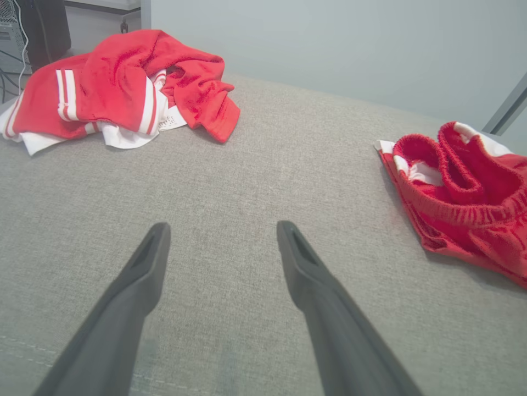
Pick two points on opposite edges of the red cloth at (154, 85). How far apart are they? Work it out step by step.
Physical size: about 20.7 cm
Opposite edges: (28, 82), (233, 87)
Size in the image = sqrt((233 - 28)^2 + (87 - 82)^2) = 205 px
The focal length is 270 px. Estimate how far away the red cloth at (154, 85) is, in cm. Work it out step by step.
Depth = focal length * physical size / size in the image = 270 * 20.7 / 205 = 27.3 cm
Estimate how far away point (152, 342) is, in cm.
15.1
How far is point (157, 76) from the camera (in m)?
0.303
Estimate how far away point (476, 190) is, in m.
0.205
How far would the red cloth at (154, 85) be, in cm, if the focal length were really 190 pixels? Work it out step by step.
Depth = focal length * physical size / size in the image = 190 * 20.7 / 205 = 19.2 cm
